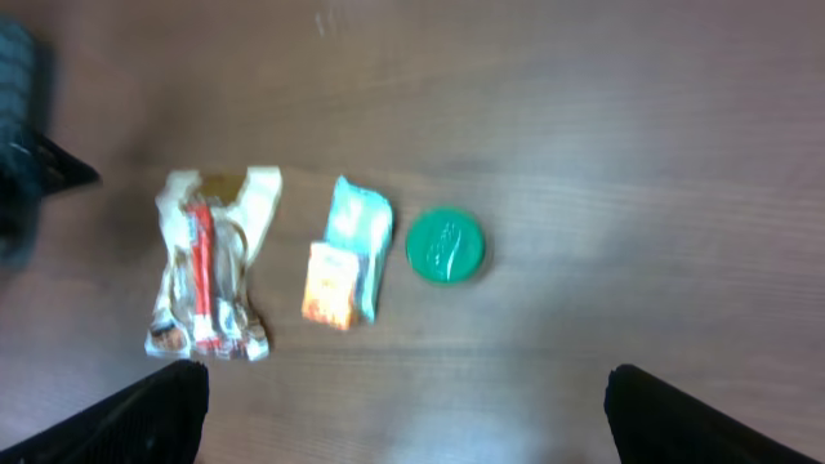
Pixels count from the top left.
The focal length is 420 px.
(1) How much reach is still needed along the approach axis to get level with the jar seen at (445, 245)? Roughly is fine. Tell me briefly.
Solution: Estimated 23 centimetres.
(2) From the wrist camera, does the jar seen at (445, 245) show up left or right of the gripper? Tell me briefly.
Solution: The jar seen at (445, 245)? right.
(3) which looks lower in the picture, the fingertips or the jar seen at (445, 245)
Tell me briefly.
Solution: The fingertips are lower in the picture.
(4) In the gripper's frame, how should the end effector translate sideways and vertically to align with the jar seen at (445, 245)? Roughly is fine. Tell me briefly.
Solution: Move the gripper 3 centimetres right and 8 centimetres down.
